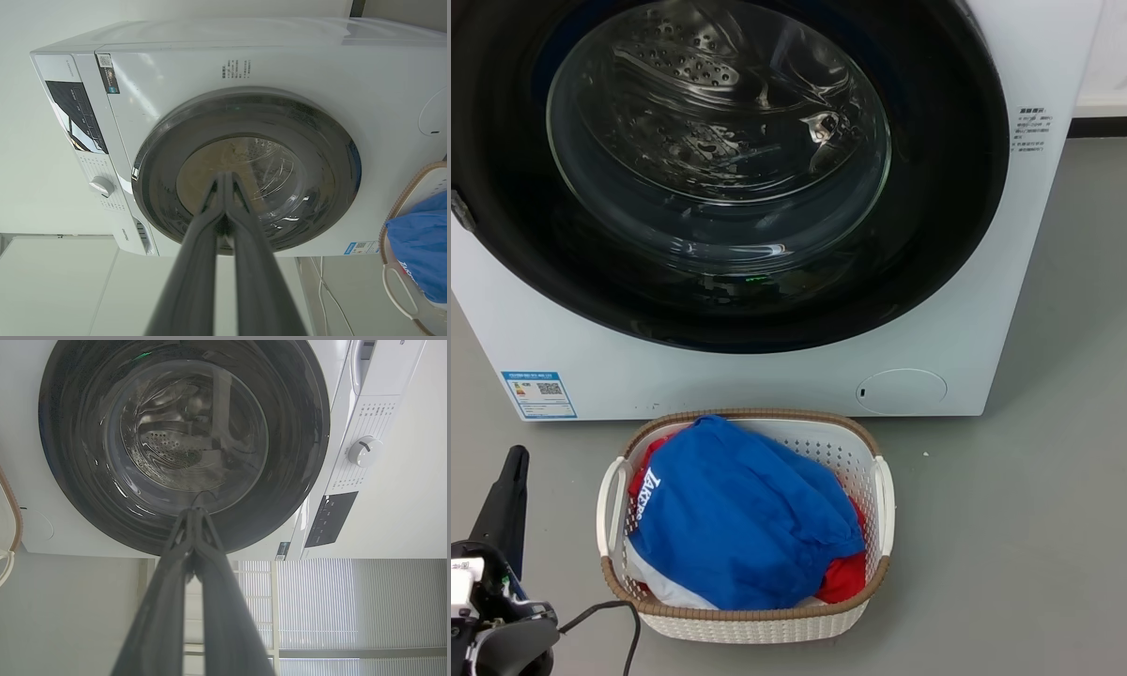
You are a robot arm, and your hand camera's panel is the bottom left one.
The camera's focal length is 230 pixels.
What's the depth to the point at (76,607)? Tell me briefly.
873 mm.
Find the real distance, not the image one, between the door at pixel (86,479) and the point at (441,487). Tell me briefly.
~763 mm
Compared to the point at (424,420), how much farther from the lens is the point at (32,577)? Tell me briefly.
187 mm.
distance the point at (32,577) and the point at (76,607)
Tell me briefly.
I'd say 315 mm.
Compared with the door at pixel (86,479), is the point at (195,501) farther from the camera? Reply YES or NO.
YES
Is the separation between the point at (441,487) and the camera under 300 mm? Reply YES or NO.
NO
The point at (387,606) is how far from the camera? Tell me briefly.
Close to 1880 mm.
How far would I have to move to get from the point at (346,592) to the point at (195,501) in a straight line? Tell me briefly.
Somewhere around 1859 mm.
